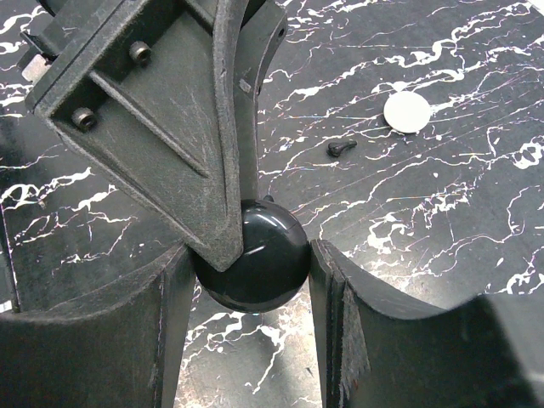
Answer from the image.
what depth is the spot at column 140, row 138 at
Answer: Depth: 0.120 m.
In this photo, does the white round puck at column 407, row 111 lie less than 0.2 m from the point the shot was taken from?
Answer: No
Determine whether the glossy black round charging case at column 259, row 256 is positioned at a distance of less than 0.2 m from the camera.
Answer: Yes
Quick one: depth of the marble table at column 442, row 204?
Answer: Maybe 0.335 m.
